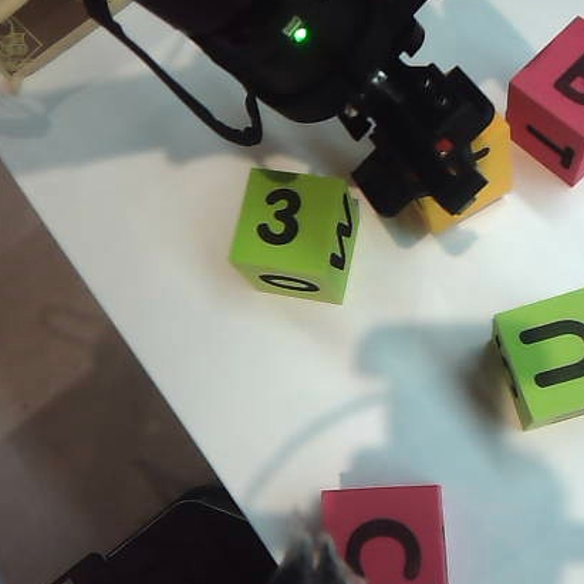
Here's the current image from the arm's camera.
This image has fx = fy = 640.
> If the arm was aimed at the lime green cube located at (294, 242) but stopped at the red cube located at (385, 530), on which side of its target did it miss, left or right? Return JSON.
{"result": "right"}
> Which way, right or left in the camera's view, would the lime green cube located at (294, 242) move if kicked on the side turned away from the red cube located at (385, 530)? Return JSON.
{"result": "right"}
